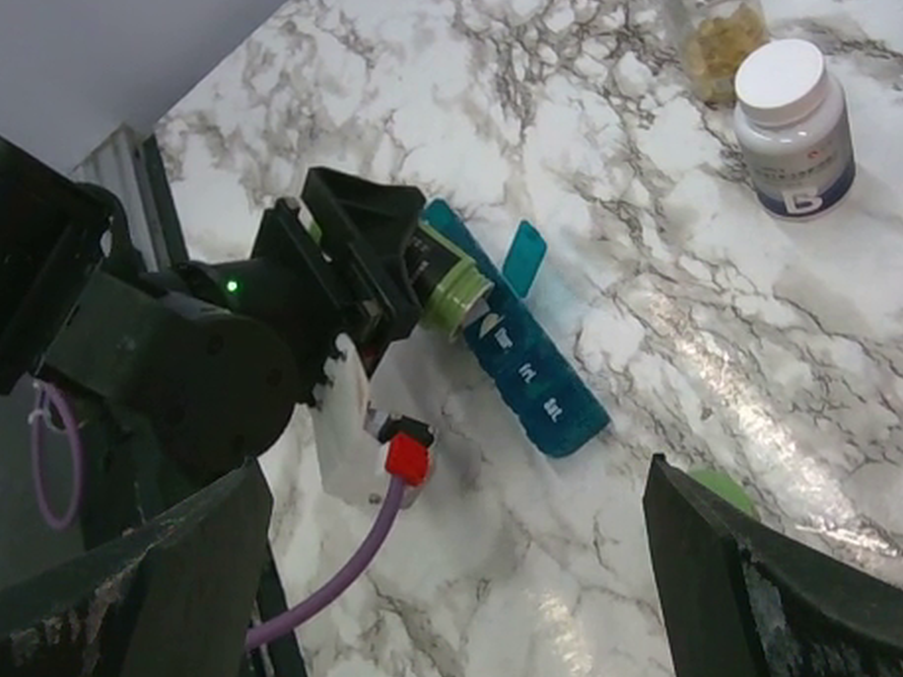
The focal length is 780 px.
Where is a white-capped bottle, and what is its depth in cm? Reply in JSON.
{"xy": [789, 111], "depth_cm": 34.3}
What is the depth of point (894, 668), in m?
0.060
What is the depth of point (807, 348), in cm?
38.3
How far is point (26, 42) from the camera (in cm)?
72.0
